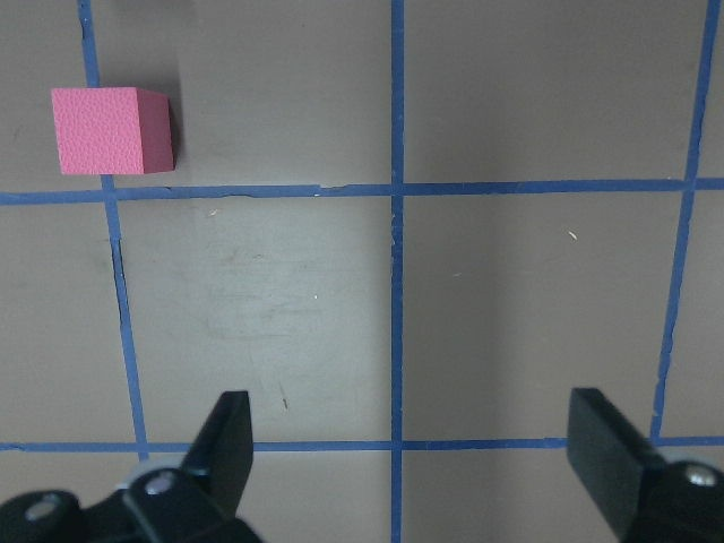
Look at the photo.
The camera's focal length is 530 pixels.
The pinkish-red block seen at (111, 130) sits 315 millimetres from the gripper's fingertips.
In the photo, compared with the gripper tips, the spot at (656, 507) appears lower.
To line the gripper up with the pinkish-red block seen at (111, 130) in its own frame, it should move 198 millimetres to the left and 90 millimetres up.
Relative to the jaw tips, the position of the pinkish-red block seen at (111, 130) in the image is higher.
